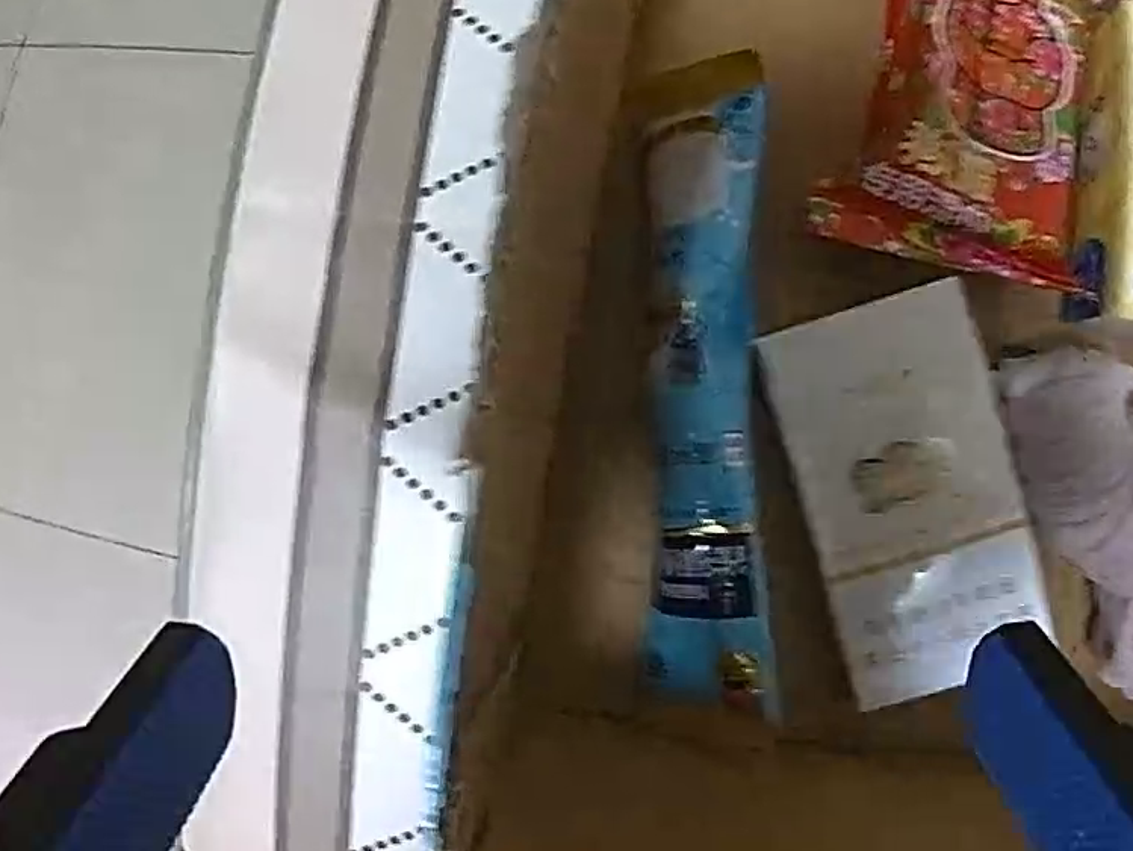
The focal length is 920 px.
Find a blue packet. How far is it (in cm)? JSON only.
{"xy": [710, 645], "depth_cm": 21.3}
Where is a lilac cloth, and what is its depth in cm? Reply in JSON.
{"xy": [1130, 503], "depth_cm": 20.6}
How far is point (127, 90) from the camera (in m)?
0.966
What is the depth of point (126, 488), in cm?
94.1
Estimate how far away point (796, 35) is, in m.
0.251
